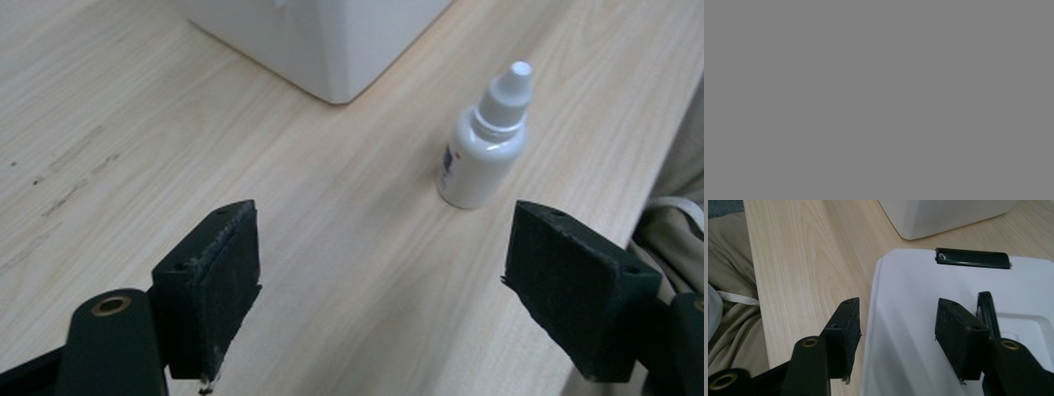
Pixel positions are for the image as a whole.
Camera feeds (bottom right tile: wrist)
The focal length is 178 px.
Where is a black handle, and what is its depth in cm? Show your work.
Position in the image: (972, 257)
Edges: (936, 255), (1009, 261)
Apparent size = √((1009 − 936)² + (261 − 255)²) = 73 px
Actual size ≈ 6.8 cm
Depth = focal length × actual size / apparent size = 178 × 6.8 / 73 = 16.6 cm
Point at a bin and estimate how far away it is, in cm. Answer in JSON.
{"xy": [945, 216], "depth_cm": 18.9}
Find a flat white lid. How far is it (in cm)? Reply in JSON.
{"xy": [912, 281], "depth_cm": 15.4}
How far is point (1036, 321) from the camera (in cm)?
14.7
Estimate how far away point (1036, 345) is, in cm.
14.0
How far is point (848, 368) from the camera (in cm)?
7.8
